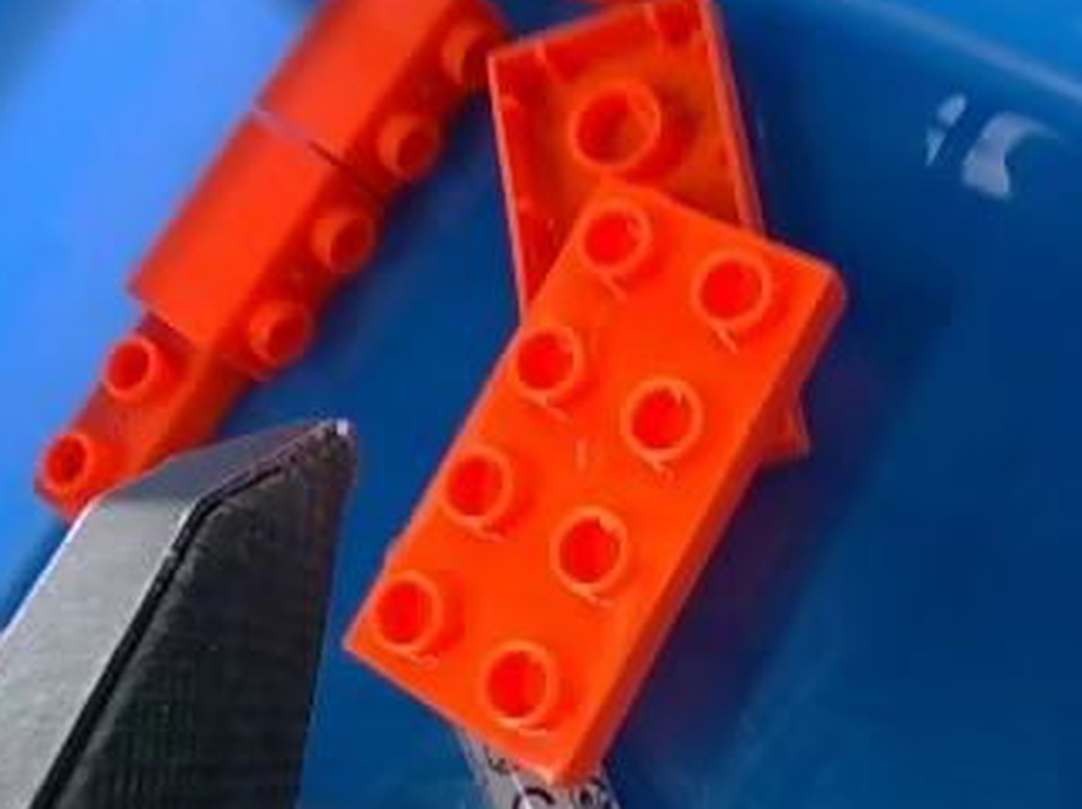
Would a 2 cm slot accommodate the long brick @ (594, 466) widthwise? no
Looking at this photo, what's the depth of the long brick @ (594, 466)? Looks like 14.2 cm.
